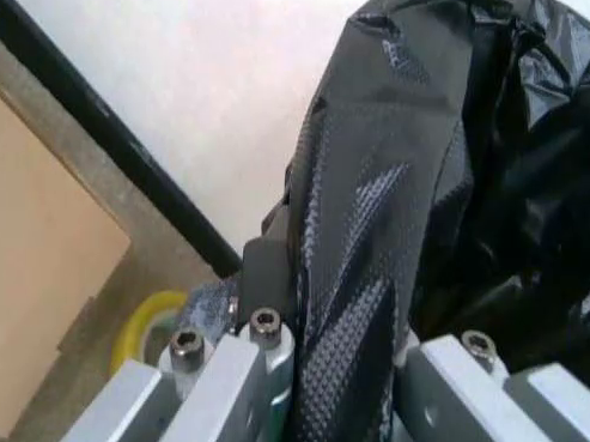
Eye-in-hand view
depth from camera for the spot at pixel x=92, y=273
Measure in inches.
14.4
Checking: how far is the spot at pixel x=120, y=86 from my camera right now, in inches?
16.8
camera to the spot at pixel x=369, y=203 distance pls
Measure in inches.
3.7
